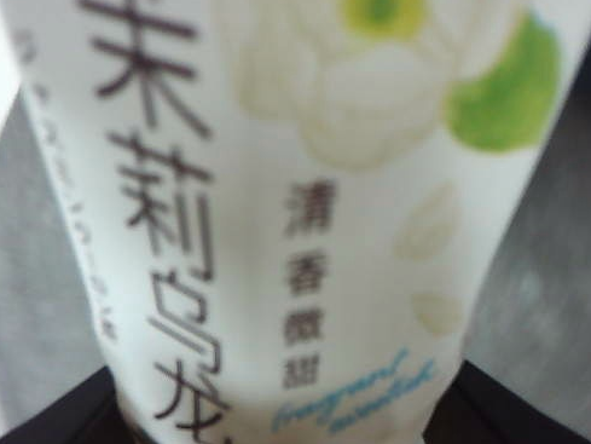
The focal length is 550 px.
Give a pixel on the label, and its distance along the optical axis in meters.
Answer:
(303, 191), 0.052 meters

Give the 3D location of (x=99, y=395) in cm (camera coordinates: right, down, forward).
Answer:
(-3.3, 2.9, 9.4)

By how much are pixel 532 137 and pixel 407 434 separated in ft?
0.255

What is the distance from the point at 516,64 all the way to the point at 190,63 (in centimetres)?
6.0

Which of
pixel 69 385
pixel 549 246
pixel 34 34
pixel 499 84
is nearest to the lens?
pixel 34 34

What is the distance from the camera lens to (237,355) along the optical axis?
6.2 centimetres

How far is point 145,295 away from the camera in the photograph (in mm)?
62

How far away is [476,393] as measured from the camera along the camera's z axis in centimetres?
9.2

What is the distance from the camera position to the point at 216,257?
0.056 metres

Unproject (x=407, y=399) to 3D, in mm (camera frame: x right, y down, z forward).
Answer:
(16, 26, 81)

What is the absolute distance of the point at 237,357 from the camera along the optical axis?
0.062 meters

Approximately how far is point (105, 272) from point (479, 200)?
0.241 ft

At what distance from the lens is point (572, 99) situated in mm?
243

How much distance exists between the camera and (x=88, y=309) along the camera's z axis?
0.482 m

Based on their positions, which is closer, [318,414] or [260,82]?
[260,82]

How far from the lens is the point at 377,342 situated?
68 millimetres

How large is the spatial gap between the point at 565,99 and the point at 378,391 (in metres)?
0.217

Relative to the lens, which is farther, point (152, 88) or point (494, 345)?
point (494, 345)
